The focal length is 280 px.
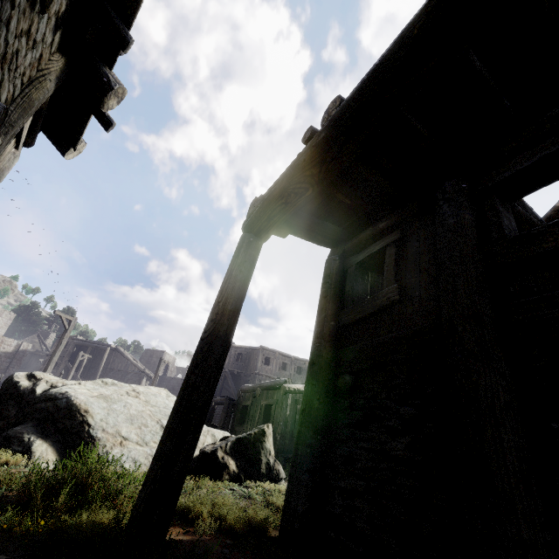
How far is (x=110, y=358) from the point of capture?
40.1m

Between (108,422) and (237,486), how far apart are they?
11.9ft

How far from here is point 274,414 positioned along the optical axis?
12.4m

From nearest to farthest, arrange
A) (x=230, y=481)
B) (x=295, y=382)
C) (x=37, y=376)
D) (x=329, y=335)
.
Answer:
(x=329, y=335)
(x=230, y=481)
(x=37, y=376)
(x=295, y=382)

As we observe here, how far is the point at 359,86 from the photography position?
2.93 m

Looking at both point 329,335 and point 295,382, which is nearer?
point 329,335

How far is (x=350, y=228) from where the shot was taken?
594 centimetres

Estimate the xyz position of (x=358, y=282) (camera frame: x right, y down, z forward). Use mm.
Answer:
(1487, 58, 5258)

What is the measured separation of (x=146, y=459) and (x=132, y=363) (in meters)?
38.5

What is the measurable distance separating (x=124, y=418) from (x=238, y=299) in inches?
231

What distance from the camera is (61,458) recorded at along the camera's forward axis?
20.4 feet

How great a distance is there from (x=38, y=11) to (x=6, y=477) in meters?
6.19

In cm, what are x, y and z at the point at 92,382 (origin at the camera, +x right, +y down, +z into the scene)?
(-596, 327, 890)

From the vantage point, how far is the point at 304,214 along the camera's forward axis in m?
5.41

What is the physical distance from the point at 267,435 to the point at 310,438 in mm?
4589

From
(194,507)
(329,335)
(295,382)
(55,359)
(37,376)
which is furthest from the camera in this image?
(295,382)

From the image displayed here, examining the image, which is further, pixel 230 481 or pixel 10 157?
pixel 230 481

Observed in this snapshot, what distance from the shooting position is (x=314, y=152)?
3508 mm

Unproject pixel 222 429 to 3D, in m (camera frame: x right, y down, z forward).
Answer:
(-3.04, 7.96, 14.84)

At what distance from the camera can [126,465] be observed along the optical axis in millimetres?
6617

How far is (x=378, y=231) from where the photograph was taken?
5.27m

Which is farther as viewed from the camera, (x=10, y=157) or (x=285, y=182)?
(x=10, y=157)

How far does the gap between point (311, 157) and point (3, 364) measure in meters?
49.4
